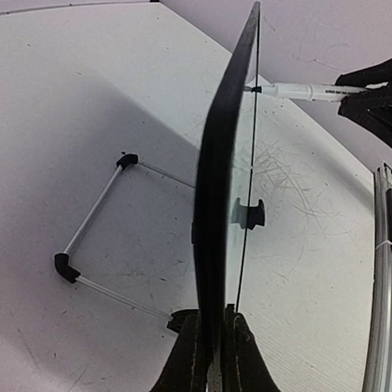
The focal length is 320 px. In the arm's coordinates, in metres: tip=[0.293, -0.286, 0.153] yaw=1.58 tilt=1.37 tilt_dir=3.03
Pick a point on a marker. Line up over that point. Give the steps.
Marker: pixel (299, 91)
Going straight down, the gripper lands at: (113, 384)
Offset right in the picture ~ 0.028 m
Offset up in the picture ~ 0.118 m
Picture right, in the arm's axes = (cos(yaw), sin(yaw)) = (cos(1.58), sin(1.58)) = (-0.009, 1.000)
Picture up, in the arm's axes = (-sin(yaw), cos(yaw)) = (-1.000, -0.009)
Move = offset right * picture right + offset up * picture up = 0.028 * (-0.009, 1.000) + 0.118 * (-1.000, -0.009) = (-0.118, 0.027) m
Goal = tip + move = (0.293, -0.286) + (-0.118, 0.027) = (0.175, -0.259) m
Length of the move = sqrt((-0.118)**2 + 0.027**2) = 0.121 m
Already lined up (within 0.02 m)? 0.121 >= 0.02, so no
